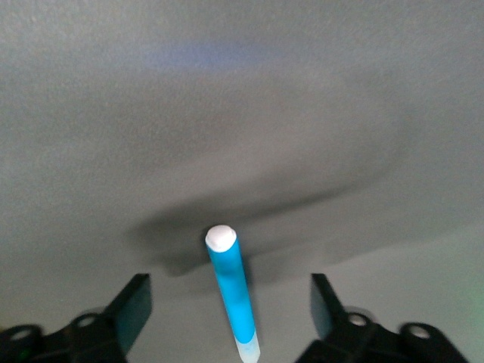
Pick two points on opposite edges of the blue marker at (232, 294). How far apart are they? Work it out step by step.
Physical size ≈ 1.5 cm
Edge pixels: (222, 297), (248, 291)
Apparent size = √((248 - 222)² + (297 - 291)²) = 27 px
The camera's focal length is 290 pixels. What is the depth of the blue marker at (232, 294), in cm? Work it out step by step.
Depth = focal length · physical size / apparent size = 290 · 1.5 / 27 = 16.1 cm
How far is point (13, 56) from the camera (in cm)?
9.5
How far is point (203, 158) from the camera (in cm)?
12.5
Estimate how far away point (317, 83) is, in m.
0.110
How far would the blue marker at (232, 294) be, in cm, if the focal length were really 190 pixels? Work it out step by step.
Depth = focal length · physical size / apparent size = 190 · 1.5 / 27 = 10.6 cm
